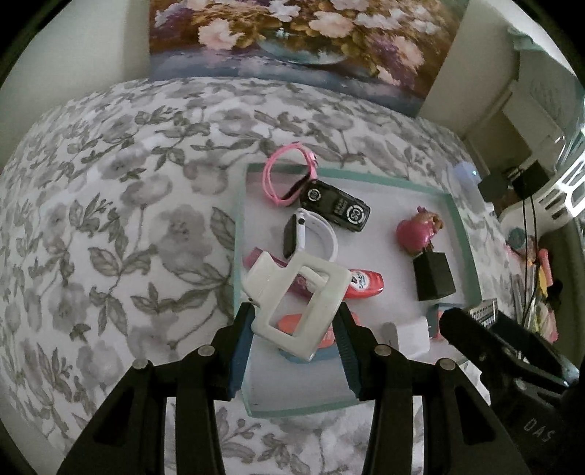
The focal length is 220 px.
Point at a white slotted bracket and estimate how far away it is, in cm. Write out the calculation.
Location: (267, 282)
Endpoints: (247, 275), (333, 318)
Apparent size = √((333 − 247)² + (318 − 275)²) = 96 px
Actual size ≈ 4.6 cm
Distance from the camera = focal length × actual size / apparent size = 220 × 4.6 / 96 = 10.5 cm
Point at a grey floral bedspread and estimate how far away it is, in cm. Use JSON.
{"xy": [119, 188], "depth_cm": 20.6}
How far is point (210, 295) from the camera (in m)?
0.188
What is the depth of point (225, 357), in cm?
7.6
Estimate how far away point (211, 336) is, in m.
0.175
